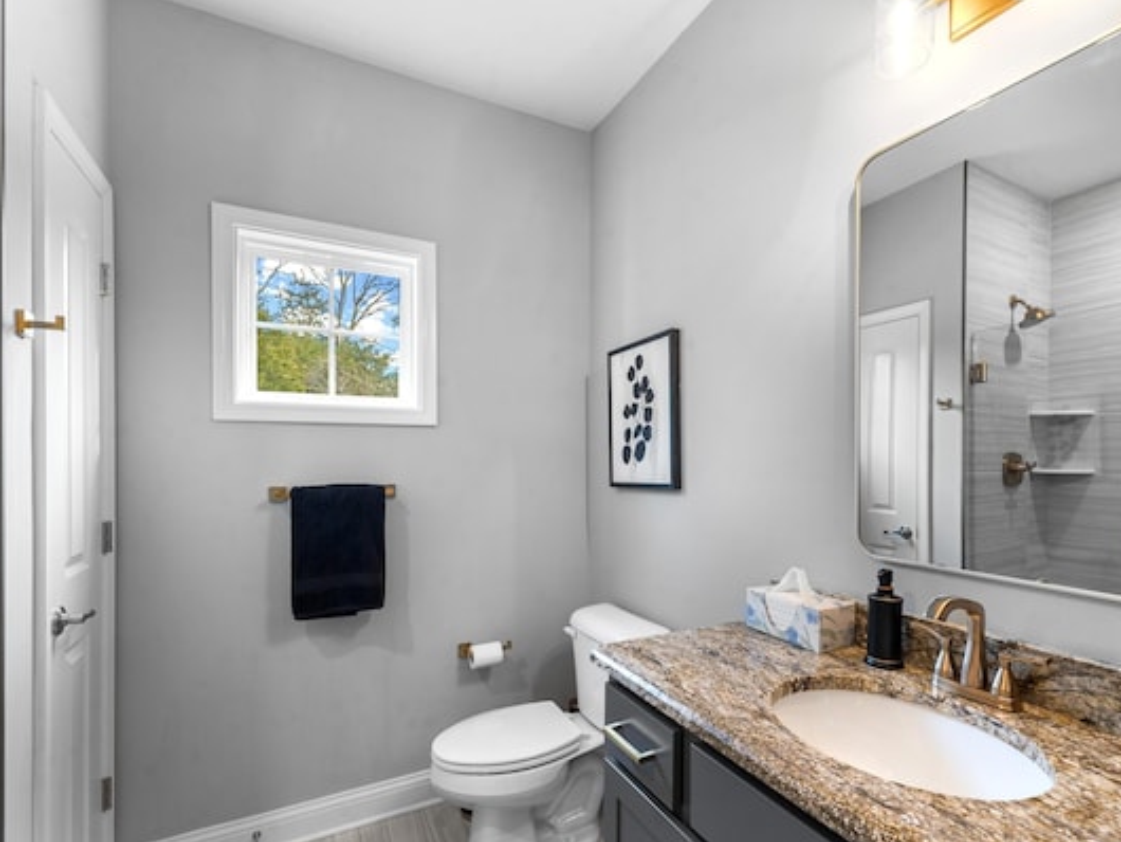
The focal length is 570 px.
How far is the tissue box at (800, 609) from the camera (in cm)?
124.3
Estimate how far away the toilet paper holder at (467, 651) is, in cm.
221.9
